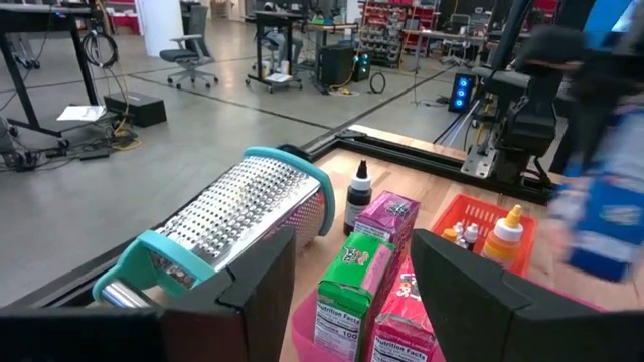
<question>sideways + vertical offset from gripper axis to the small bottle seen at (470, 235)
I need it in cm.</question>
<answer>18.5 right and 15.9 down</answer>
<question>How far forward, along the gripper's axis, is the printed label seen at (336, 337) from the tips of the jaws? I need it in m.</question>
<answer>0.096</answer>
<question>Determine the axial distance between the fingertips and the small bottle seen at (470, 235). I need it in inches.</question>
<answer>11.5</answer>
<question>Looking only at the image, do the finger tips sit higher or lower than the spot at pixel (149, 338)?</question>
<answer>higher</answer>
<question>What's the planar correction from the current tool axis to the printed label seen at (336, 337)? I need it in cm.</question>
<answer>0.1 left and 13.9 down</answer>
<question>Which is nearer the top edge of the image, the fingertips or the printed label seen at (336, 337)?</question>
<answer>the fingertips</answer>
